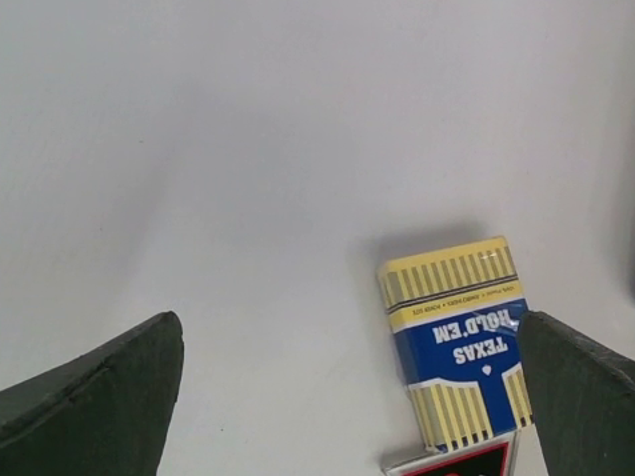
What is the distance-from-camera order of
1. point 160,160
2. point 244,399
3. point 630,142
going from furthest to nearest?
point 630,142, point 160,160, point 244,399

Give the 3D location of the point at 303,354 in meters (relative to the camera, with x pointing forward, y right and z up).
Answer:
(0.274, -0.006, -0.056)

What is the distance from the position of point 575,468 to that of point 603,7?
36.4 centimetres

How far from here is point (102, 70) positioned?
0.989 ft

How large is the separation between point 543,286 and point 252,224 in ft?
0.525

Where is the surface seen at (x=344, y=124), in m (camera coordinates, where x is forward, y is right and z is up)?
(0.316, 0.016, 0.062)

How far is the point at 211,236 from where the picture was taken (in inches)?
11.18

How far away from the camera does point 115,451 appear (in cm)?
10.8

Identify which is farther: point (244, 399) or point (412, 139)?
point (412, 139)

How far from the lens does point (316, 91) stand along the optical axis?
31.9 centimetres

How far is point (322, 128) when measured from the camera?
12.31 inches

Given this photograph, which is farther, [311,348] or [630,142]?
[630,142]

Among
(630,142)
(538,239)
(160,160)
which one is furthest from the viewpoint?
(630,142)

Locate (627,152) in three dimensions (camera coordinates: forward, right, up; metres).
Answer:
(0.343, 0.193, 0.053)

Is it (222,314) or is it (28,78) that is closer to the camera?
(222,314)

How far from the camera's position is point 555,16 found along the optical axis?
1.202 feet

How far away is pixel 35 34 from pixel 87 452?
268 millimetres

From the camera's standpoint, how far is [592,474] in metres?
0.099

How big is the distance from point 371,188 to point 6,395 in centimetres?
23.2

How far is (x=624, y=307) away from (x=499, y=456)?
4.57 inches

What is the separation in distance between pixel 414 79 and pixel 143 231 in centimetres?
17.3

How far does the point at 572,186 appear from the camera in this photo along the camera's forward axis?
0.329 metres

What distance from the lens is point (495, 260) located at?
28.4 centimetres
